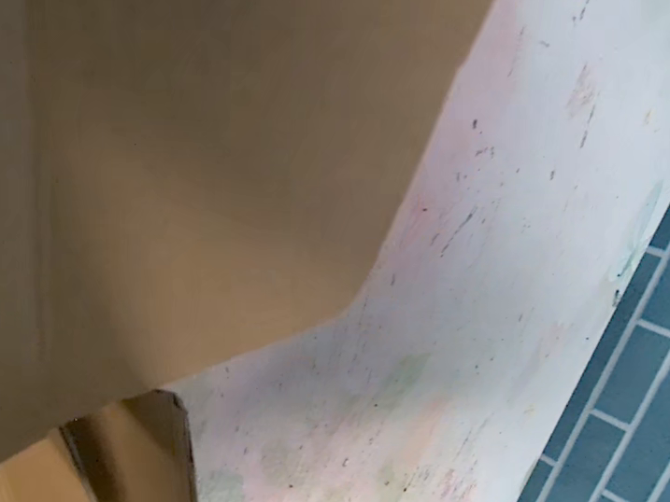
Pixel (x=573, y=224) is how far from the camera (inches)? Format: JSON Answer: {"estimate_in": 17.3}
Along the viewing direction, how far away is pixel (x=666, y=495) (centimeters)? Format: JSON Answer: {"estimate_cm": 65.2}
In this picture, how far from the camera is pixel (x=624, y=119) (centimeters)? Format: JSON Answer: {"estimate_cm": 43.9}
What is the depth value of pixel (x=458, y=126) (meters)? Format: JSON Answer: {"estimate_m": 0.274}
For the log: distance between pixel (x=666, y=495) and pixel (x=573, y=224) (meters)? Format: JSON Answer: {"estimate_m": 0.357}
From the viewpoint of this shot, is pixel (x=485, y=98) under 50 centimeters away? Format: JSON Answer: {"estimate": true}
